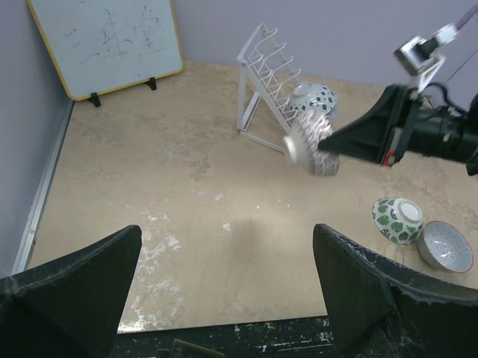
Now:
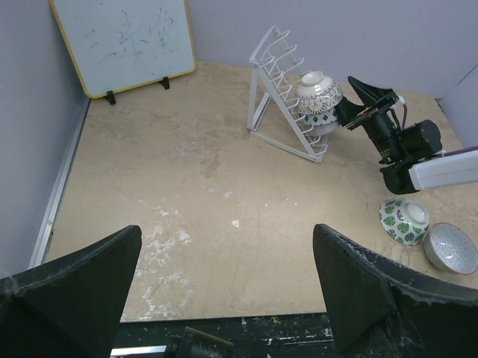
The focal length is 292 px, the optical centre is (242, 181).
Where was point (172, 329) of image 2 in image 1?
[162, 339]
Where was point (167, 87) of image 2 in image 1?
[154, 88]
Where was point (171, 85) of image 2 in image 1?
[158, 86]
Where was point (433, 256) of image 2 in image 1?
[427, 255]
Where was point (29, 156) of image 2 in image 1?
[7, 163]
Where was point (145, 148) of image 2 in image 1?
[131, 151]
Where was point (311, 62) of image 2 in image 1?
[300, 60]
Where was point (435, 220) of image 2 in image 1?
[428, 218]
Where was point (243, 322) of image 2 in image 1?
[237, 329]
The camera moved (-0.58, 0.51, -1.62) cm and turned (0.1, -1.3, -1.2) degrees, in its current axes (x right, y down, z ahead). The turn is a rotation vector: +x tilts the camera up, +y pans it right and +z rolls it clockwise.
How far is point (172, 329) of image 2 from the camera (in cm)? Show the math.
Same point in image 1: (162, 339)
Lens distortion: small
Corrected for the turn = (162, 339) rotated by (-0.1, 1.3, 1.2) degrees = (166, 337)
Parallax in y = 337 - 329 = 8 px, too small to triangulate
Depth by eye ~ 48.2 cm
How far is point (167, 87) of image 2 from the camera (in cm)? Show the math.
Same point in image 1: (154, 88)
Lens distortion: small
Corrected for the turn = (154, 88) rotated by (-0.1, 1.3, 1.2) degrees = (163, 87)
Parallax in x = 163 - 167 = -4 px, too small to triangulate
Depth by eye ~ 76.9 cm
